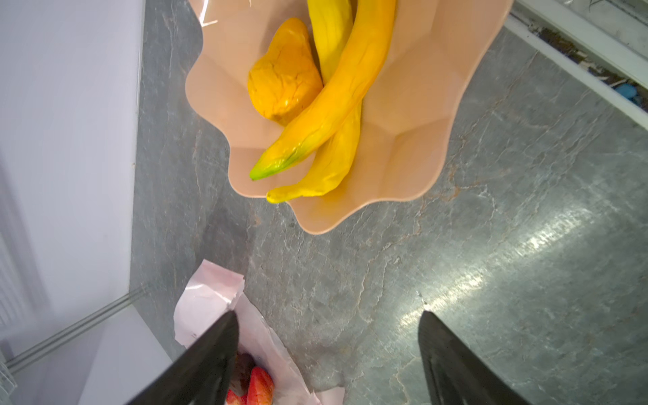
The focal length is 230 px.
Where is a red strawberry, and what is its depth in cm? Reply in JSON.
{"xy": [259, 385], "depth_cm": 42.5}
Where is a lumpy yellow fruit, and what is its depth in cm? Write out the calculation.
Location: (284, 80)
Opposite edges: (261, 115), (309, 45)
Apparent size = √((309 - 261)² + (115 - 45)²) = 85 px
True size ≈ 6.9 cm
Distance = focal length · true size / apparent size = 230 · 6.9 / 85 = 18.7 cm
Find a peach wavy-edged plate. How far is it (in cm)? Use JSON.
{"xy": [438, 105], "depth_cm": 14.6}
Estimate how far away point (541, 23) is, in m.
0.156
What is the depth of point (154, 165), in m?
0.444
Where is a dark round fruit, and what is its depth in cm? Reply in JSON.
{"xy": [242, 368], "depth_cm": 44.5}
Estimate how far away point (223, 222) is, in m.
0.382
